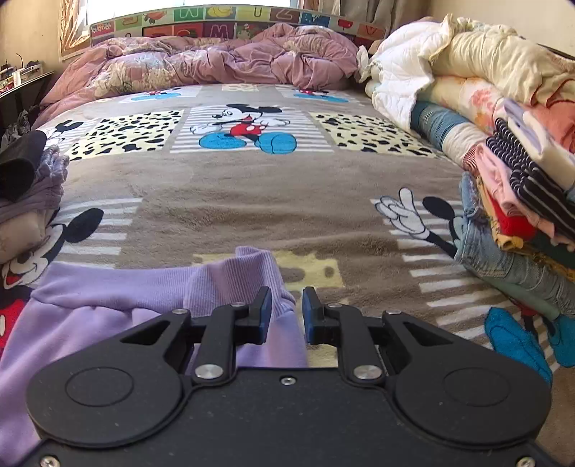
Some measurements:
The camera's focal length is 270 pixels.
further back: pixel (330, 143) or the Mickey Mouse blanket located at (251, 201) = pixel (330, 143)
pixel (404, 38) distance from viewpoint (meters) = 0.79
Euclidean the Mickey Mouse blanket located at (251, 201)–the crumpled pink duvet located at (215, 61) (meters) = 0.97
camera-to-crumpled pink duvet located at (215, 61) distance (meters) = 0.95
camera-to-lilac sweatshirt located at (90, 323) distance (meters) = 0.16
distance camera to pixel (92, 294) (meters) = 0.18
